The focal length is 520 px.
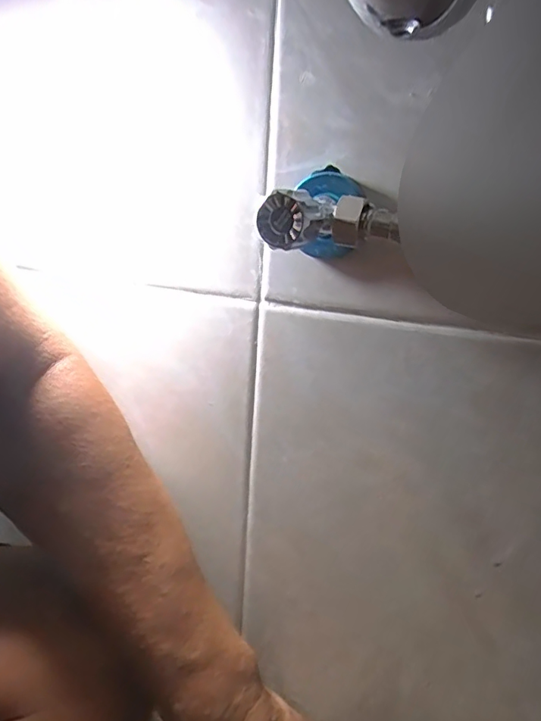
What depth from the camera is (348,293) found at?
0.942ft

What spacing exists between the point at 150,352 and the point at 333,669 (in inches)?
9.80

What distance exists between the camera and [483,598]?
0.293m

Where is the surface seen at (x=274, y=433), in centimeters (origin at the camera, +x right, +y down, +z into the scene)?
(0.3, 4.6, 32.9)

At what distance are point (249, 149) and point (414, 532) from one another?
0.795ft

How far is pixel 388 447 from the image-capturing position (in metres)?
0.302

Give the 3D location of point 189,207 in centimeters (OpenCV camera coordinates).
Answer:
(-5.2, -9.8, 33.2)

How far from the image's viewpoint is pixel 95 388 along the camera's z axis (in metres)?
0.321

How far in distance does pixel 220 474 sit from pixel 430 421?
0.146 meters

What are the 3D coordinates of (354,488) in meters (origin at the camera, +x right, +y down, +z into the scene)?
(0.051, 0.078, 0.316)

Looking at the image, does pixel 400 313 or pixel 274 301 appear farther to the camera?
pixel 274 301

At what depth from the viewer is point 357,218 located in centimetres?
24.6

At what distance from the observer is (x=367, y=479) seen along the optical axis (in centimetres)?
31.1

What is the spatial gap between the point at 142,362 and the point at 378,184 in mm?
196

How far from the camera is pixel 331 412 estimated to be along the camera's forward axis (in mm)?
308

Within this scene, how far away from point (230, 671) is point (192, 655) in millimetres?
27

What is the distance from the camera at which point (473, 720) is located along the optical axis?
12.38 inches

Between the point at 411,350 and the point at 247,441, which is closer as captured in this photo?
the point at 411,350

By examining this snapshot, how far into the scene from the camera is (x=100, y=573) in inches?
11.62

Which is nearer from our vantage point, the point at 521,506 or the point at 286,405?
the point at 521,506

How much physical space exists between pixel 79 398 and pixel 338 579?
0.654 feet
